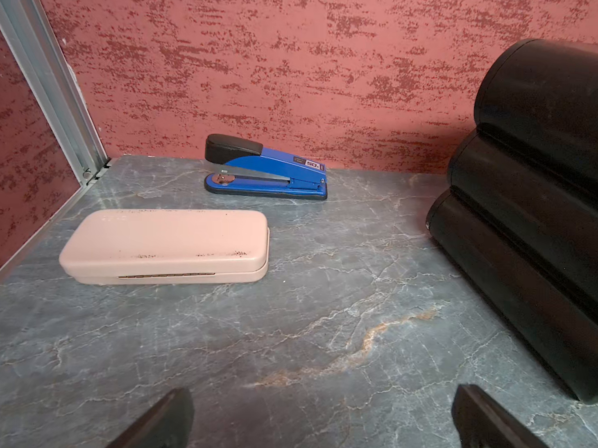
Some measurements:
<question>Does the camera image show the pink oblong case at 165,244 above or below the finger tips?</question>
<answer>above</answer>
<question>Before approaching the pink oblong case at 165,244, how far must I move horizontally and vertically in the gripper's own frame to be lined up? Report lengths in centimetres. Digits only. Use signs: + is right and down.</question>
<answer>(-13.7, 2.1)</answer>
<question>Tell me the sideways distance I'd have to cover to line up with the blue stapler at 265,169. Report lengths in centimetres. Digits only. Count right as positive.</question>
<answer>-7.1</answer>
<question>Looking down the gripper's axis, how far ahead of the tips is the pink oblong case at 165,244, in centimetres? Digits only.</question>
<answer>15.1</answer>
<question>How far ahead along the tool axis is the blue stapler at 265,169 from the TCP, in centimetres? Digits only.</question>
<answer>27.9</answer>
